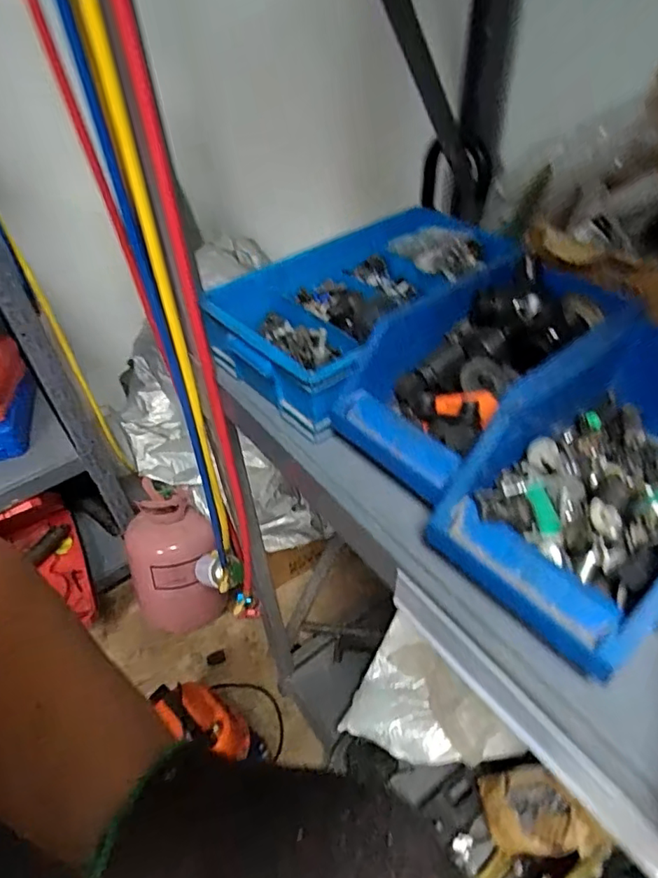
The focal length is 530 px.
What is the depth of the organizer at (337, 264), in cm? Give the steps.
Opposite edges: (251, 388), (438, 211)
Actual size: about 29.6 cm
Size in the image = sqrt((438 - 251)^2 + (388 - 211)^2) = 257 px
Depth = focal length * actual size / size in the image = 530 * 29.6 / 257 = 61.0 cm
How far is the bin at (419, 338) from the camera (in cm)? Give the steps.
Opposite edges: (366, 456), (567, 273)
Actual size: about 24.9 cm
Size in the image = sqrt((567 - 366)^2 + (456 - 273)^2) = 272 px
Depth = focal length * actual size / size in the image = 530 * 24.9 / 272 = 48.5 cm
